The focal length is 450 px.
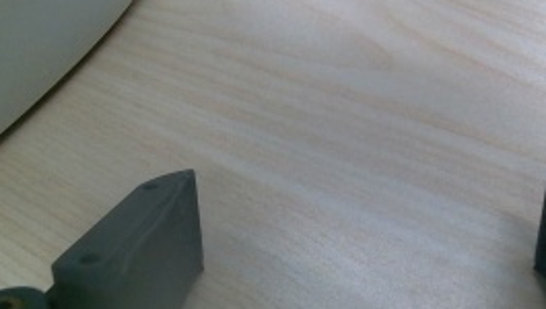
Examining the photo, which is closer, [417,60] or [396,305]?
[396,305]

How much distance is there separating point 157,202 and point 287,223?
4.0cm

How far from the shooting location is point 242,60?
0.458ft

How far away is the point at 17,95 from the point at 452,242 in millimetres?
130

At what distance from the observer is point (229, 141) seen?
0.126 m

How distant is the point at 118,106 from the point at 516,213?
0.113 meters

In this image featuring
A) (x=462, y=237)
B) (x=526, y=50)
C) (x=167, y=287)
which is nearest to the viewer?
(x=167, y=287)

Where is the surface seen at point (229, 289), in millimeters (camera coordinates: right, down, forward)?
(-10, 31, 105)

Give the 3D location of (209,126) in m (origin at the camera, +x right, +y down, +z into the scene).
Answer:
(-0.017, -0.008, 0.129)

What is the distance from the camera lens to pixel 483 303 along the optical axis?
3.82 inches

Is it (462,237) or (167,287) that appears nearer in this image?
(167,287)

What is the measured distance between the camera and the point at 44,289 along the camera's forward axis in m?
0.109

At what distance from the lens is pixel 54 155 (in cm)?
12.9

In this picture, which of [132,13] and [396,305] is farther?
[132,13]

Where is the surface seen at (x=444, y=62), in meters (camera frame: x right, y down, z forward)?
(0.052, -0.028, 0.132)

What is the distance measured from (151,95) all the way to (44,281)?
56 mm

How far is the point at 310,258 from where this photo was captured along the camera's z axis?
0.107m

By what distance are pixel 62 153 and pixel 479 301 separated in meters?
0.114

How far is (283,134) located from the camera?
0.125 m

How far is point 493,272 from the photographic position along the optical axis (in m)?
0.100

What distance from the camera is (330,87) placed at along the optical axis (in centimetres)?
13.2

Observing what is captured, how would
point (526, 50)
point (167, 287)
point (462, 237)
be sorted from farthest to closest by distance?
point (526, 50) → point (462, 237) → point (167, 287)

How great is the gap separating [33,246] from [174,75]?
59mm
